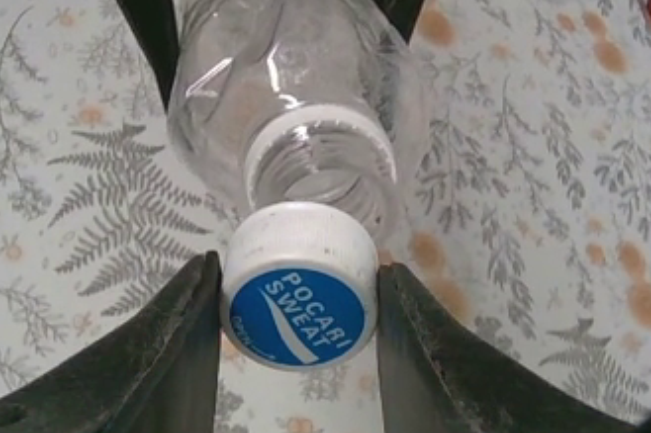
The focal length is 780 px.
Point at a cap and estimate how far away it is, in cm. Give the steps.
Position in the image: (301, 261)
Edge pixels: (299, 202), (299, 368)
Span in pixels = 368 - 202 = 166 px
Physical span ~ 3.1 cm
Depth = focal length * physical span / span in pixels = 780 * 3.1 / 166 = 14.6 cm
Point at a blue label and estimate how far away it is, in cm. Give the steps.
Position in the image: (297, 319)
Edge pixels: (230, 318), (365, 318)
Span in pixels = 365 - 230 = 135 px
Physical span ~ 2.4 cm
Depth = focal length * physical span / span in pixels = 780 * 2.4 / 135 = 13.9 cm
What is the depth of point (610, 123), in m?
0.722
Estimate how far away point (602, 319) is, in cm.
60.7
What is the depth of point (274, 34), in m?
0.182
